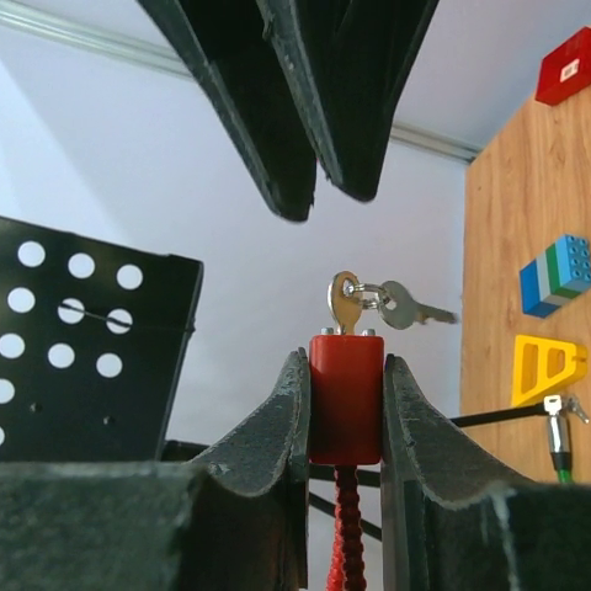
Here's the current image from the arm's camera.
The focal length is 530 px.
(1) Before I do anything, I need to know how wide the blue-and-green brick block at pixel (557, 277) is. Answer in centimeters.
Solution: About 6.8 cm, judging by the image.
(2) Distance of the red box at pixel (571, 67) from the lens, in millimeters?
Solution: It's about 704 mm away.
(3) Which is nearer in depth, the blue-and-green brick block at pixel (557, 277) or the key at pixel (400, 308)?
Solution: The key, I think.
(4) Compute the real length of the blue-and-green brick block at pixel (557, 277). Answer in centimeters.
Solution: Around 10.0 cm, longest side.
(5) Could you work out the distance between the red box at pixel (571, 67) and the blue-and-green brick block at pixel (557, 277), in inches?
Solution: Close to 11.8 in.
